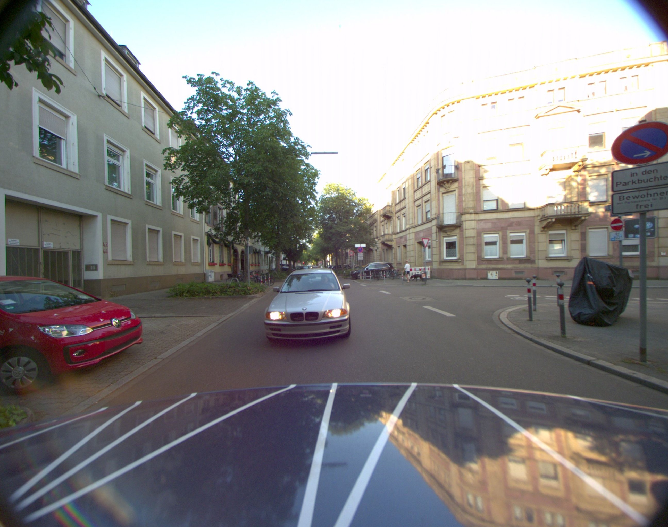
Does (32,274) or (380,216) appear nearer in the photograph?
(32,274)

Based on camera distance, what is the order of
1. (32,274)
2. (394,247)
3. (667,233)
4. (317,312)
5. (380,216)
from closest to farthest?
(317,312) → (32,274) → (667,233) → (394,247) → (380,216)

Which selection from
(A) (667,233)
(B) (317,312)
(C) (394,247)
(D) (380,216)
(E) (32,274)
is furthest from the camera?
(D) (380,216)

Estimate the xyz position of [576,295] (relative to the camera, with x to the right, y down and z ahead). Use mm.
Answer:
(5664, 680, 5503)

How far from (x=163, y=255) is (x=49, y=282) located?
19.8 ft

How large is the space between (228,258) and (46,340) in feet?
84.2

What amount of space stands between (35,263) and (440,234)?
23.4 m

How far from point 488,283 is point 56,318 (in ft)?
65.8

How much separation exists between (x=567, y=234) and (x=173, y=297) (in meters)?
24.4

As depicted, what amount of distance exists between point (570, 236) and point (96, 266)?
27.1 meters

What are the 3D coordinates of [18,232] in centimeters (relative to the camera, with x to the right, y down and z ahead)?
(-1081, -115, 800)

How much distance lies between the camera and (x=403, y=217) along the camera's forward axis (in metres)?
27.1

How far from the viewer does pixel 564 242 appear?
16.3m

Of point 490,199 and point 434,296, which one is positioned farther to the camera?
point 490,199

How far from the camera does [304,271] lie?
26.4 m

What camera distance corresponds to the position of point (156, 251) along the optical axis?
14324mm

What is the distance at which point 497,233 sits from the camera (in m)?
17.3

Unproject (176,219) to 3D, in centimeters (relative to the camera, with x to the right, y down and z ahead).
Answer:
(-1104, -322, 1632)

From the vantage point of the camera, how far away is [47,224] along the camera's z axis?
8874mm

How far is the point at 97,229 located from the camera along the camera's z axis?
33.7ft

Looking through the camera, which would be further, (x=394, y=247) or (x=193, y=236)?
(x=394, y=247)

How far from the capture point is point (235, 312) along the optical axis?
8.69m

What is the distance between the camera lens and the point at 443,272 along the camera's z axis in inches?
742
